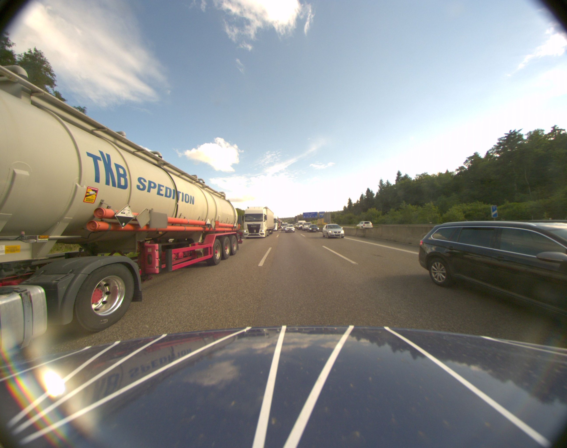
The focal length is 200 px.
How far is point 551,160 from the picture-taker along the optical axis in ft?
172

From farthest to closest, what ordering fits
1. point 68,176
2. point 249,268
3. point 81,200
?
point 249,268 > point 81,200 > point 68,176

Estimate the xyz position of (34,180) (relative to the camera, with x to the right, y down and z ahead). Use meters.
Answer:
(-3.03, -0.55, 2.42)

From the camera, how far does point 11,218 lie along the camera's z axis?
7.49ft

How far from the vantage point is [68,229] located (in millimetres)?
2972

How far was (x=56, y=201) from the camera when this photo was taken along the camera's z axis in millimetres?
2679

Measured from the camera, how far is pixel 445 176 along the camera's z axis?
7915 centimetres

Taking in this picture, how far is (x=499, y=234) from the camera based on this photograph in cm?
343

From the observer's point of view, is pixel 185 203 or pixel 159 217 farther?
pixel 185 203

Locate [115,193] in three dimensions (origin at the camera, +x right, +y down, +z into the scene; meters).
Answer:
(-3.01, -0.58, 3.55)

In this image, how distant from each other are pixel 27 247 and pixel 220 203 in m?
7.06

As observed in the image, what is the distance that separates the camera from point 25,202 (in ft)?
7.73

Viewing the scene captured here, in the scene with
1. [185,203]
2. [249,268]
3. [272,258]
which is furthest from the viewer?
[272,258]

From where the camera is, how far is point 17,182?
2.26m

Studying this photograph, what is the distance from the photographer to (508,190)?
180 ft

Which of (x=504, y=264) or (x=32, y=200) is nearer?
(x=32, y=200)

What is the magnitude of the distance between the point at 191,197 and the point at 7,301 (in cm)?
446

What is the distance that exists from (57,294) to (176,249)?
5993mm

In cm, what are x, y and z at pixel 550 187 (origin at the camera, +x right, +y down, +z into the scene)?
(6781, -983, 5075)

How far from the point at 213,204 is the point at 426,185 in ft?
307

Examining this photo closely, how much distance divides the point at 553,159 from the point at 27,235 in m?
99.2

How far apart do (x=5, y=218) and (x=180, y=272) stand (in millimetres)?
3277

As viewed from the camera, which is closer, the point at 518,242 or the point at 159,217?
the point at 518,242
